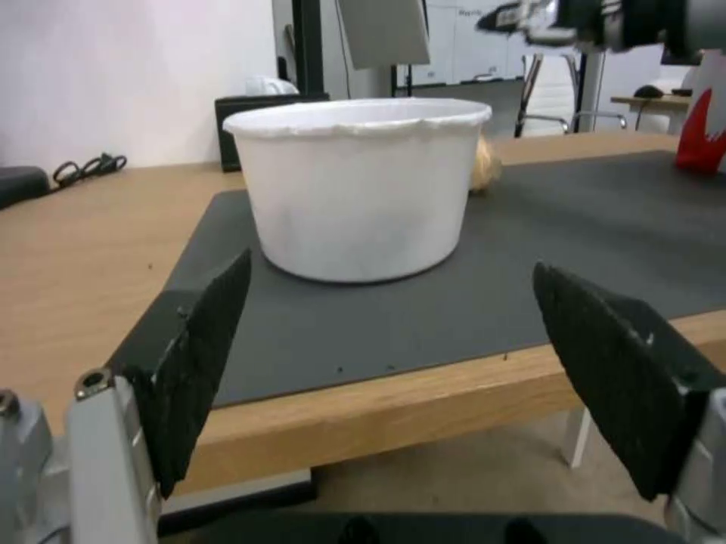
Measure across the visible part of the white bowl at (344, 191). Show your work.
True size ≈ 17.3 cm
Edges: (249, 196), (468, 185)
Size in the image = sqrt((468 - 249)^2 + (196 - 185)^2) = 219 px
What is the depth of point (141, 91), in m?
0.70
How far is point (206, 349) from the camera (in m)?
0.10
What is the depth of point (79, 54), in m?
0.67
